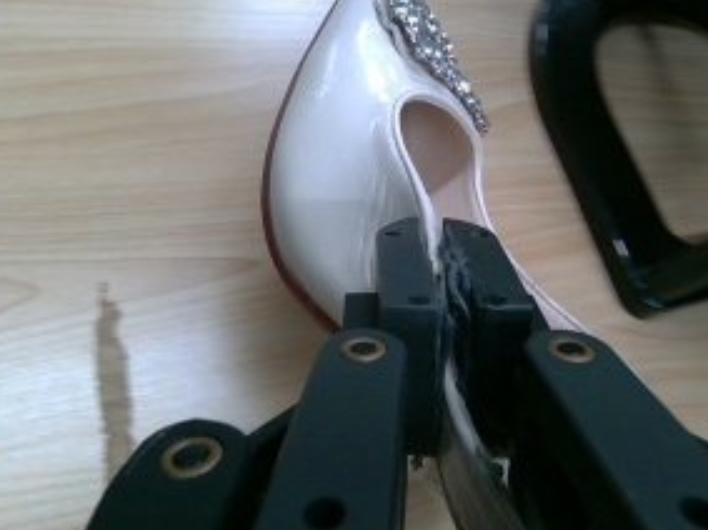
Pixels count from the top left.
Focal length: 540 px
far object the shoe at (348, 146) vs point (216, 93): point (216, 93)
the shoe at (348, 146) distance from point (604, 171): 17.6 centimeters
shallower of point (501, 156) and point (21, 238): point (21, 238)
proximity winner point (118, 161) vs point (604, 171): point (118, 161)
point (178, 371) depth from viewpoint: 18.1 centimeters
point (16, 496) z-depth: 15.6 centimeters
